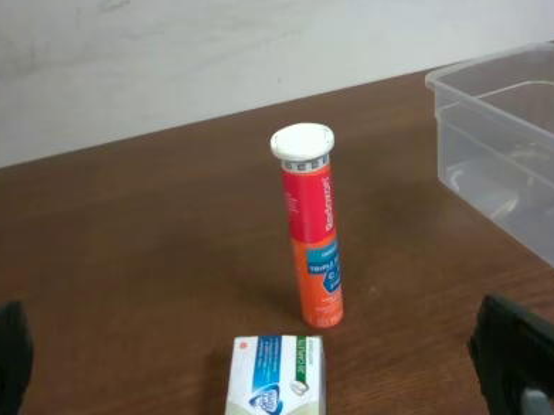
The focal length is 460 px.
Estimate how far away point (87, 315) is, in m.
0.35
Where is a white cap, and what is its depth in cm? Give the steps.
Position in the image: (303, 140)
Opposite edges: (271, 142), (333, 142)
Size in the image = 333 - 271 = 62 px
True size ≈ 3.3 cm
Depth = focal length × true size / size in the image = 460 × 3.3 / 62 = 24.5 cm
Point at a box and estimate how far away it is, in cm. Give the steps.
Position in the image: (278, 360)
Opposite edges: (230, 375), (323, 375)
Size in the image = 323 - 230 = 93 px
True size ≈ 5.1 cm
Depth = focal length × true size / size in the image = 460 × 5.1 / 93 = 25.2 cm
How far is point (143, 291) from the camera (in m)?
0.36
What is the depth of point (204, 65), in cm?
60.3
